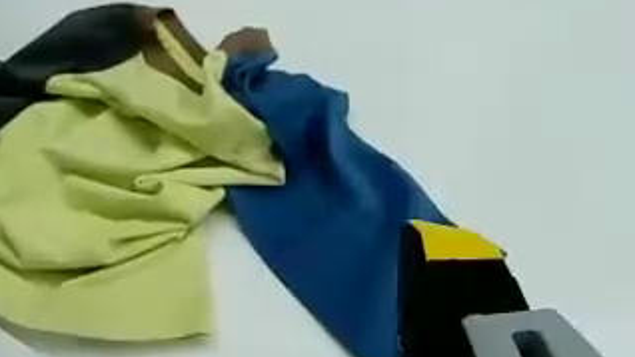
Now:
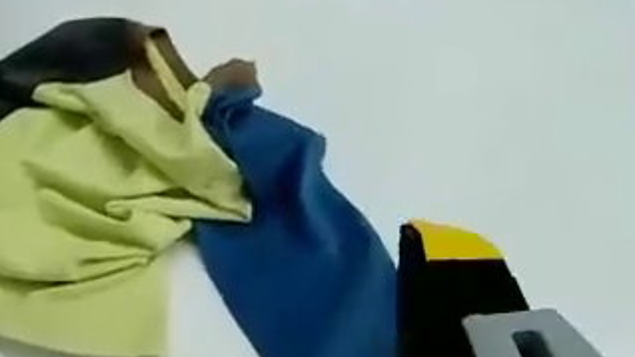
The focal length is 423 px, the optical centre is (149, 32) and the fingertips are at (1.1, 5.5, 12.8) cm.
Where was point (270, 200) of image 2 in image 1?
[301, 160]
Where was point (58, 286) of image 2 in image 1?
[91, 272]
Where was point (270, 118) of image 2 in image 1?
[289, 80]
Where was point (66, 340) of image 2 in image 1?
[106, 326]
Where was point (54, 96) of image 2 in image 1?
[68, 86]
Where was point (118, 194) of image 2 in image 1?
[145, 169]
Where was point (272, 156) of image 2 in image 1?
[297, 116]
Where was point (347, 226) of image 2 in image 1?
[383, 177]
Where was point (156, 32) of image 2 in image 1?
[163, 13]
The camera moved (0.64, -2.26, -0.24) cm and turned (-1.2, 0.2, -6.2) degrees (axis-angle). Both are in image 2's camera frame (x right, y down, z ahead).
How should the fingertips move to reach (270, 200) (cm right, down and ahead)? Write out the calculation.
Match in image 1: (301, 160)
Lens distortion: too large to triangulate
Estimated depth ≈ 23.4 cm
Right of the camera ≈ 7.3 cm
Down from the camera ≈ 10.2 cm
From the fingertips = (right, down, depth) - fingertips = (7.3, 10.2, 23.4) - (1.1, 5.5, 12.8) = (6.2, 4.7, 10.6) cm
Between the fingers? no
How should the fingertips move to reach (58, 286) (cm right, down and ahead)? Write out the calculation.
Match in image 1: (91, 272)
Lens distortion: too large to triangulate
Estimated depth ≈ 19.6 cm
Right of the camera ≈ -4.9 cm
Down from the camera ≈ 13.8 cm
From the fingertips = (right, down, depth) - fingertips = (-4.9, 13.8, 19.6) - (1.1, 5.5, 12.8) = (-6.0, 8.3, 6.8) cm
Between the fingers? no
